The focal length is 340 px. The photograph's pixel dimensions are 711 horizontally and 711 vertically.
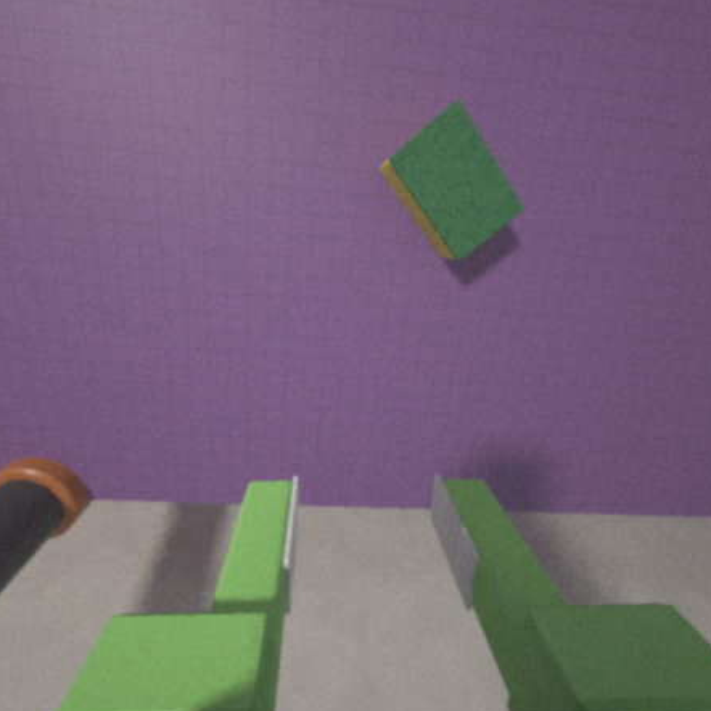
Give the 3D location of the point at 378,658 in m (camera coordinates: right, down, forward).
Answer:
(0.023, 0.349, 0.420)

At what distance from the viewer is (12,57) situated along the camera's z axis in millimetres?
213

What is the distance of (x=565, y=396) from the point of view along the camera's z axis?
36.9cm

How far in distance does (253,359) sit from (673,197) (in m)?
0.402

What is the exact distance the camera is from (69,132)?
0.234 metres

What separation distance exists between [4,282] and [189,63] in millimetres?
242

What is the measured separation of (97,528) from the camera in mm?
518

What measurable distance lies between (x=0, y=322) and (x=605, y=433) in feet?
1.994

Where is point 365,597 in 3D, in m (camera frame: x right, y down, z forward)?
(0.010, 0.325, 0.483)

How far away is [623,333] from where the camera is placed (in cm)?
35.1

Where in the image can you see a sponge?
(452, 184)

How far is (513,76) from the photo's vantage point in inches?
10.23

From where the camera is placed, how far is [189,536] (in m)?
0.528

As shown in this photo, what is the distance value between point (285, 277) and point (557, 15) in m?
0.288

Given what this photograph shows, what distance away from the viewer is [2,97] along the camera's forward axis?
0.725ft
